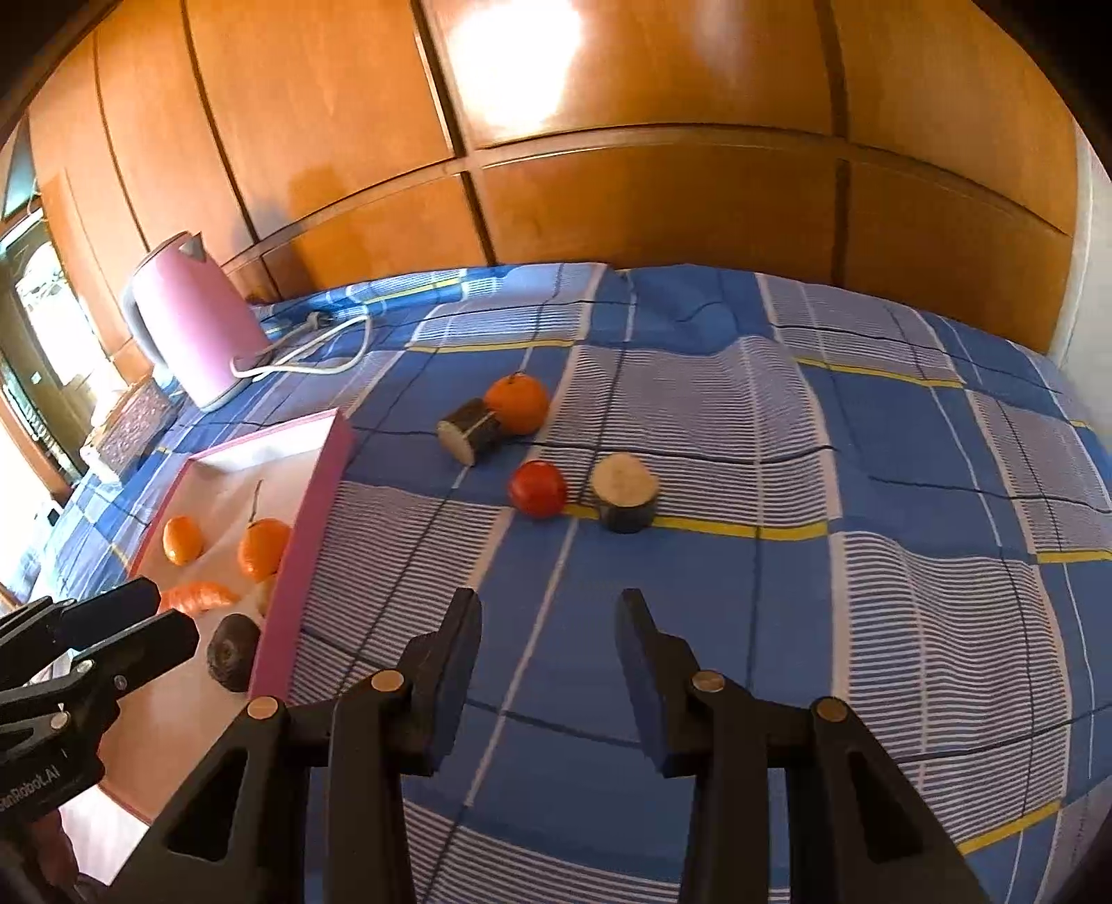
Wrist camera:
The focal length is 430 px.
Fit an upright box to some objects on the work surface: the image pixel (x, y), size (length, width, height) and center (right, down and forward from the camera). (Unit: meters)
red tomato: [537, 489], [0.025, 0.025, 0.019], [-0.008, 0.022, 0.220] m

